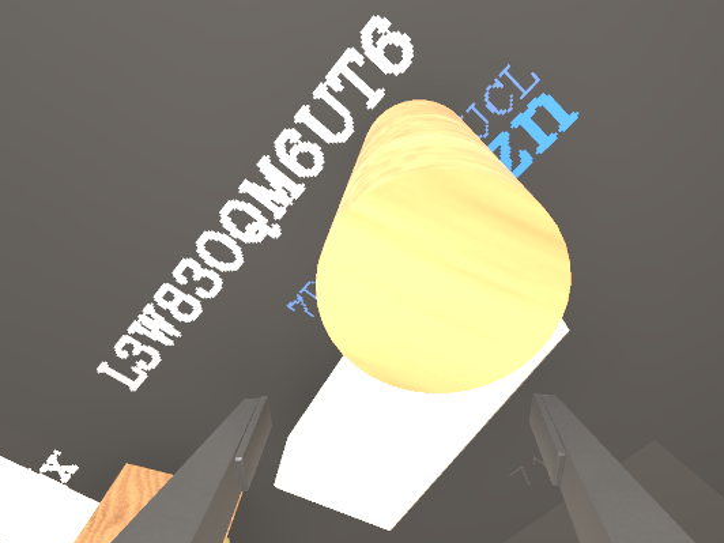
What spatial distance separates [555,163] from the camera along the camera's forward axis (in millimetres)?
112

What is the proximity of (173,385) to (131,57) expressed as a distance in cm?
9.9

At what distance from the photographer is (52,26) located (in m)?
0.109

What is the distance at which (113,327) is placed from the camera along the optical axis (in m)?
0.146

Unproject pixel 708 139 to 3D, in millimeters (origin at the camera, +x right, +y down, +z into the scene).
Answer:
(91, -35, 105)

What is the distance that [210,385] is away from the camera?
15.4 cm

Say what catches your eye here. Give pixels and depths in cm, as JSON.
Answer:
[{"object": "cylinder", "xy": [438, 259], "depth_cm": 4.9}, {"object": "block", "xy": [385, 440], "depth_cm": 13.1}]

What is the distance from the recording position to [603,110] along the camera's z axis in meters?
0.105

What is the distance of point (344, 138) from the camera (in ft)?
0.374

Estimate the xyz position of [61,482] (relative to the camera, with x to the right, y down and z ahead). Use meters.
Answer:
(-0.106, 0.075, 0.179)

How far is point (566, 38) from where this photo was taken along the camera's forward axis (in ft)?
0.323

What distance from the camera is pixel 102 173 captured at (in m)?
0.124
